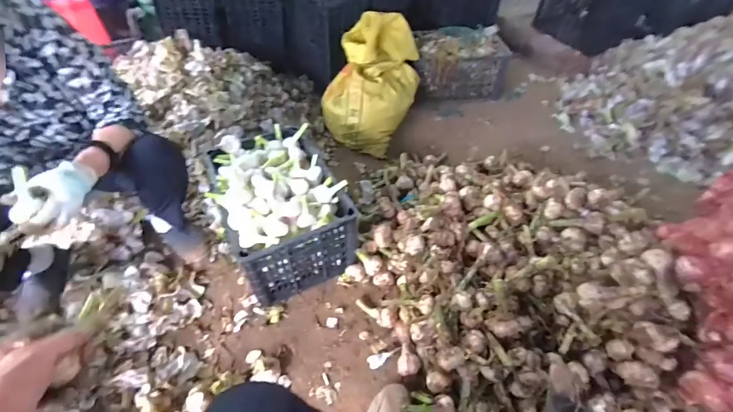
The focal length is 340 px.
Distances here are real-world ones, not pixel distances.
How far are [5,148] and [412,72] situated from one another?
1.275m

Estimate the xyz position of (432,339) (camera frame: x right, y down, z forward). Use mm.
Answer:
(148, 299, 754)

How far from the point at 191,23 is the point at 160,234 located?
94.1cm

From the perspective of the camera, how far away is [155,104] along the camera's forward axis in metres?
1.270

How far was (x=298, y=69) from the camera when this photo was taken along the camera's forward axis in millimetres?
1632

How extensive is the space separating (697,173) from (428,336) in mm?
1312

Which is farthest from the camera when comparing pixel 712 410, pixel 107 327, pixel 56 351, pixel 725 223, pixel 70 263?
pixel 70 263

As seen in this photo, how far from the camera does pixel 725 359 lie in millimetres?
653

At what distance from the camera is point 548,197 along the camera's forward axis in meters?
0.908

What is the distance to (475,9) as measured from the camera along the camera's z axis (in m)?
1.623

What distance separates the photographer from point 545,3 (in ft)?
6.438

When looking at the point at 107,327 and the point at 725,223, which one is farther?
the point at 107,327

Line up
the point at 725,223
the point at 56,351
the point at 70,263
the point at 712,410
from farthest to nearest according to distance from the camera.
the point at 70,263 > the point at 725,223 > the point at 712,410 > the point at 56,351

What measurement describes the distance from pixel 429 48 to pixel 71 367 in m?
1.581

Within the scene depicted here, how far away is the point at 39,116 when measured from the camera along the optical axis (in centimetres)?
70.7

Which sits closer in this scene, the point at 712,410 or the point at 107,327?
the point at 712,410

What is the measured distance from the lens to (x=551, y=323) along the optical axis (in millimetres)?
786

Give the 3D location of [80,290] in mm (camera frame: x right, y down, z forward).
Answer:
(-789, 232, 930)

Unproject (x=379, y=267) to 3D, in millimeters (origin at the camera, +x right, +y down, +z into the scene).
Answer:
(37, 170, 942)

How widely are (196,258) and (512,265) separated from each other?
867 millimetres

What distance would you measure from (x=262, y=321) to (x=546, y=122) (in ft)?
4.817

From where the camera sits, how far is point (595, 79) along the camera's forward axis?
166.7cm

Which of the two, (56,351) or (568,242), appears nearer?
(56,351)
